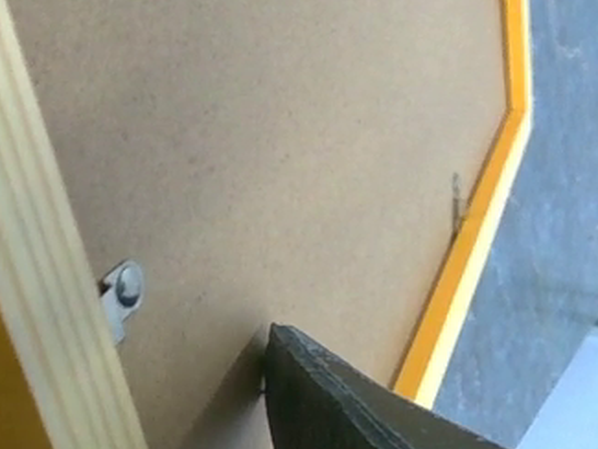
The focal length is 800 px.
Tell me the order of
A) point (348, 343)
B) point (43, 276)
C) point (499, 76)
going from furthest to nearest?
1. point (499, 76)
2. point (348, 343)
3. point (43, 276)

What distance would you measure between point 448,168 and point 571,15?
256 millimetres

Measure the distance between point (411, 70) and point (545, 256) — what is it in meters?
0.30

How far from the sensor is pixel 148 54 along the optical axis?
11.6cm

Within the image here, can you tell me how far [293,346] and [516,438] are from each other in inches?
15.99

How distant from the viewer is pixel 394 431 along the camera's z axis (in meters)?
0.10

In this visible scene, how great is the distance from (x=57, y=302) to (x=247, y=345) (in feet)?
0.23

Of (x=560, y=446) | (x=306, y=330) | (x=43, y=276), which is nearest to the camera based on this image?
(x=43, y=276)

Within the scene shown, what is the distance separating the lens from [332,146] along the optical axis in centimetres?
18.3

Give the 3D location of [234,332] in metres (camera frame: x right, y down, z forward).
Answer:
(-0.012, 0.019, 0.141)

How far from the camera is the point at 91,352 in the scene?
3.36 inches

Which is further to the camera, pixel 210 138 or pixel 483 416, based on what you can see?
pixel 483 416

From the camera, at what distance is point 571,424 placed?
58.6 centimetres

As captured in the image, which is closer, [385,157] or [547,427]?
[385,157]

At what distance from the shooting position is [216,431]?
135mm

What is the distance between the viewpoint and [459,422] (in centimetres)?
42.5

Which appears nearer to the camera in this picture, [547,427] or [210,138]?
[210,138]

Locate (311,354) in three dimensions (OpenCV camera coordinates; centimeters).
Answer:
(0.2, 2.0, 12.8)

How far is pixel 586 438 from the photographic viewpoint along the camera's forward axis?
573 mm

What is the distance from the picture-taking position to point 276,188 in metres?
0.16

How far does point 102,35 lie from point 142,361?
0.05 meters

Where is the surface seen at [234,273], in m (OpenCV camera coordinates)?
(-0.012, 0.009, 0.141)

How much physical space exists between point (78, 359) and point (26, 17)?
0.04 metres
